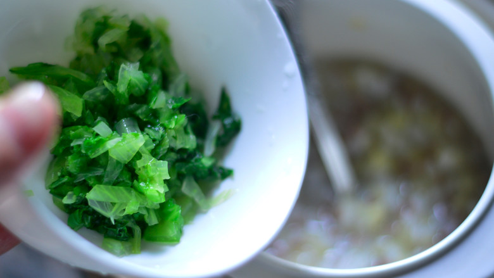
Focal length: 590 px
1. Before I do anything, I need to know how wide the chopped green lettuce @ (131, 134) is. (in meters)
0.07 meters
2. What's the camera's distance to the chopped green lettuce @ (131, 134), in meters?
0.21 meters
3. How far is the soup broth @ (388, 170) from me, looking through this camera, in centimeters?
32 centimeters
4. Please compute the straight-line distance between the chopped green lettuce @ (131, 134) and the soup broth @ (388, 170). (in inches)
7 inches
